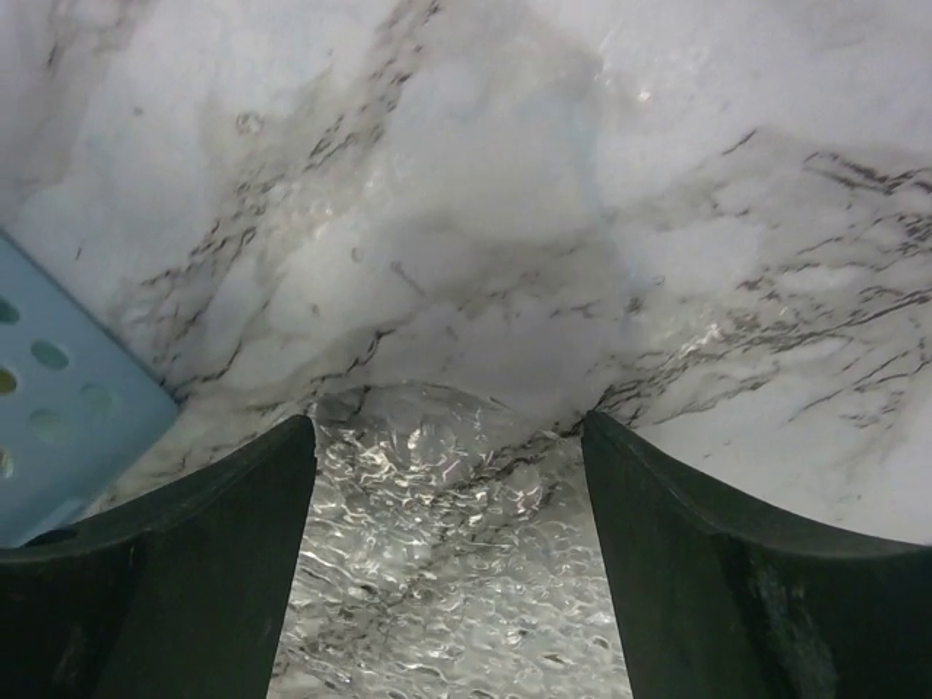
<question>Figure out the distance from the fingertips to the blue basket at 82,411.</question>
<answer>87mm.</answer>
